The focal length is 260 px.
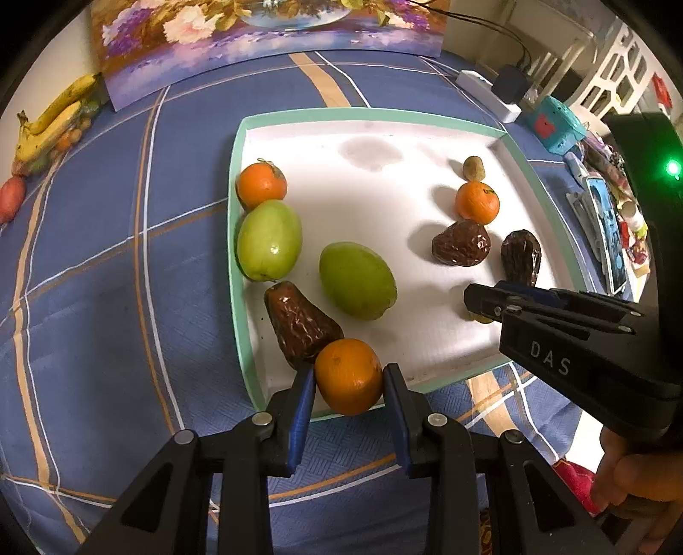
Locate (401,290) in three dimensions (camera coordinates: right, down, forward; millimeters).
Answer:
(37, -7, 173)

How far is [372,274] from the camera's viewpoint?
13.9 centimetres

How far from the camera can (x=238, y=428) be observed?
69 mm

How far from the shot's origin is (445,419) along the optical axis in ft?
0.237

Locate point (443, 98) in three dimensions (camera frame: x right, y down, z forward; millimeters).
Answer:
(134, -274, 260)

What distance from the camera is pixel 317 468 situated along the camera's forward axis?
13.3 centimetres

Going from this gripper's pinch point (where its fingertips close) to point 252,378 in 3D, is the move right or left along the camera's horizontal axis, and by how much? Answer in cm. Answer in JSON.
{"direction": "left", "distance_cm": 4.8}

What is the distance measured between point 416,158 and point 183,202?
208 mm

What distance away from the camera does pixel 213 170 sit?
0.183 metres

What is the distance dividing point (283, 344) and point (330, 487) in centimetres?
9.4

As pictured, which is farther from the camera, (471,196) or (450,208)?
(450,208)

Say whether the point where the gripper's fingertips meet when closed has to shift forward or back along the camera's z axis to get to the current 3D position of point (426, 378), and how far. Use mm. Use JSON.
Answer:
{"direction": "forward", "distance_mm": 29}

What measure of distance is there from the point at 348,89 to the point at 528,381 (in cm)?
34.6

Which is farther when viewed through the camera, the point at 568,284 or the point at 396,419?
the point at 568,284

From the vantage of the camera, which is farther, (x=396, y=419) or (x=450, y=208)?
(x=450, y=208)

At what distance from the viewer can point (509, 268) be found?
18.0cm

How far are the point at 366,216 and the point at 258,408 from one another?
147mm

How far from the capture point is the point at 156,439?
0.402 feet

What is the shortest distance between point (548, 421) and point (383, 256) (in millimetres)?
205

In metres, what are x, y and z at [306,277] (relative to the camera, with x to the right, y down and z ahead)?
(-0.025, -0.014, 0.166)

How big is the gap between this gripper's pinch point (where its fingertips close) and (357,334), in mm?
34

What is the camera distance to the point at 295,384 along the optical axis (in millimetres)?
96

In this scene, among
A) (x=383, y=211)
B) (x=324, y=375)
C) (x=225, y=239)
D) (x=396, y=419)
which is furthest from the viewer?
(x=383, y=211)

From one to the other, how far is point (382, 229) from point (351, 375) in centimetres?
11.7

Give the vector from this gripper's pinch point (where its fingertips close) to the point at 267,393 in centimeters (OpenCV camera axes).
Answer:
(-4.5, 2.0, 1.1)

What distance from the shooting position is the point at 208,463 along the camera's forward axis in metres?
0.060

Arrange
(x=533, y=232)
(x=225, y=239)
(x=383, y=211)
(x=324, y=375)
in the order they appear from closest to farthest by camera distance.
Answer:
(x=324, y=375) → (x=225, y=239) → (x=383, y=211) → (x=533, y=232)
